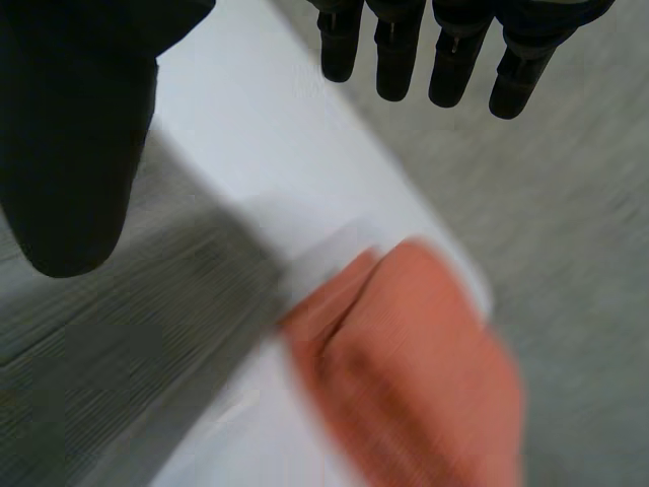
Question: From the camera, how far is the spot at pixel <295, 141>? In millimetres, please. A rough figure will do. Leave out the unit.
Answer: 418

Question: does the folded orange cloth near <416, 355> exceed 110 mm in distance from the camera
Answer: Yes.

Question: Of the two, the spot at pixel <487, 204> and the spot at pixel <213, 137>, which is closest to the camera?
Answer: spot at pixel <213, 137>

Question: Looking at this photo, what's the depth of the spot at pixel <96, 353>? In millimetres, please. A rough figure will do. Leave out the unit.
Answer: 181

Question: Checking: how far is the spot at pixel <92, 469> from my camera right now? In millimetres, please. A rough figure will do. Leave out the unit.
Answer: 158

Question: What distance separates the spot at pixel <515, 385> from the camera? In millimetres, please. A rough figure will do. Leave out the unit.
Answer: 345

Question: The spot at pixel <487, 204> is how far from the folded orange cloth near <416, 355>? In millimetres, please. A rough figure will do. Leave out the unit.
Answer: 406

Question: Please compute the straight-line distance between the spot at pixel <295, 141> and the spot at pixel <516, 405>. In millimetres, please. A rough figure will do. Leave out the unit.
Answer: 318

